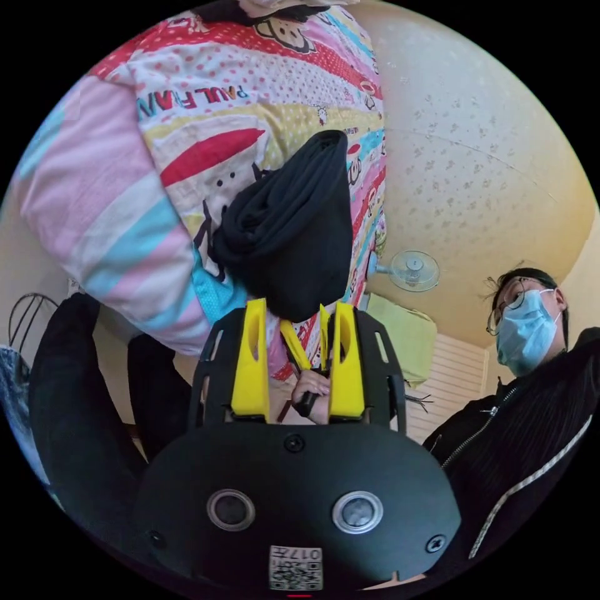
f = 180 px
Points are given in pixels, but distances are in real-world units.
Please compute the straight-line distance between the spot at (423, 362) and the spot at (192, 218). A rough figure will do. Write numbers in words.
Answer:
two hundred fifty-four centimetres
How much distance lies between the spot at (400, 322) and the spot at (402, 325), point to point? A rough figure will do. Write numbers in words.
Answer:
five centimetres
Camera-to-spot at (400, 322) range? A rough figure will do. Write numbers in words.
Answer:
two hundred eleven centimetres
